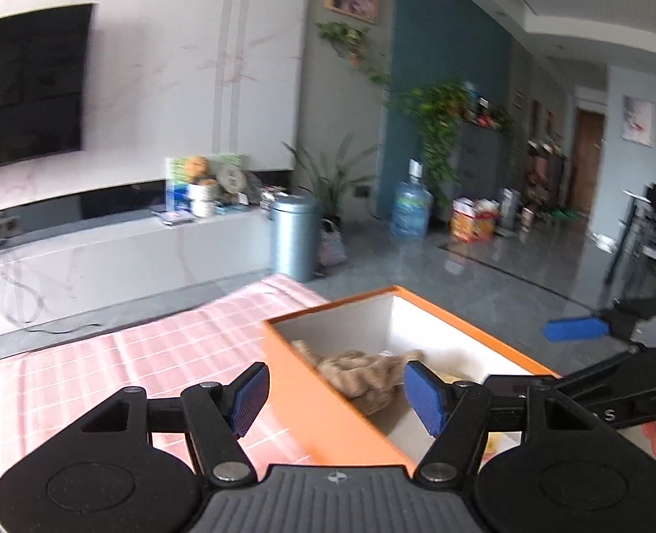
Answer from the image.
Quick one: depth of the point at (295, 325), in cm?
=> 39.9 cm
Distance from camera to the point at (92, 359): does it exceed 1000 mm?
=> no
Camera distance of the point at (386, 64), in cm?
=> 218.2 cm
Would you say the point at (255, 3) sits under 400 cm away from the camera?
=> yes
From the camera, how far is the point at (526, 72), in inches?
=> 139.4 in
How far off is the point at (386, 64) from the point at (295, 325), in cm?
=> 237.7 cm
